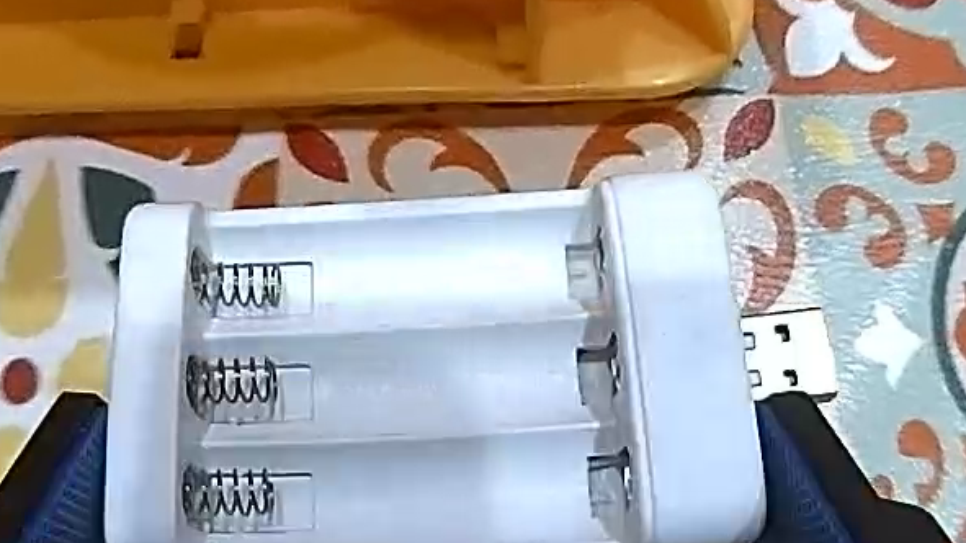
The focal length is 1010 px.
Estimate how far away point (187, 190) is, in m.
0.180
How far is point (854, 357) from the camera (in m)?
0.157
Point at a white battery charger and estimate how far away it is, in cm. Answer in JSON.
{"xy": [476, 381], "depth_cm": 11.5}
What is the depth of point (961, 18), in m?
0.189
